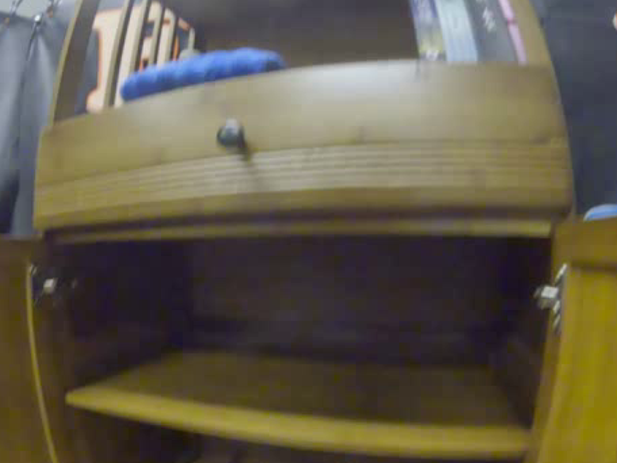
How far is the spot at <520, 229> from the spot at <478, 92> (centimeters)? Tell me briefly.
Straight line: 13.0 cm.
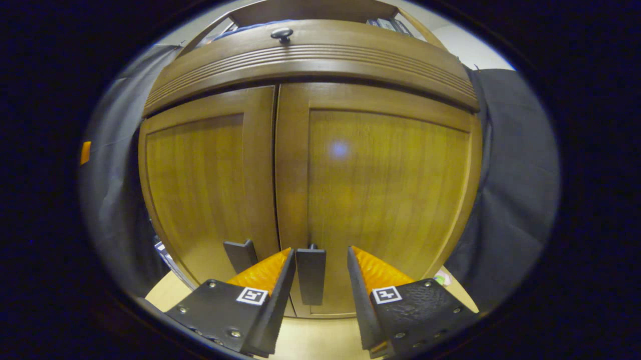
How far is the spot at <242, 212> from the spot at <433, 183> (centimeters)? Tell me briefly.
Straight line: 21.9 cm.
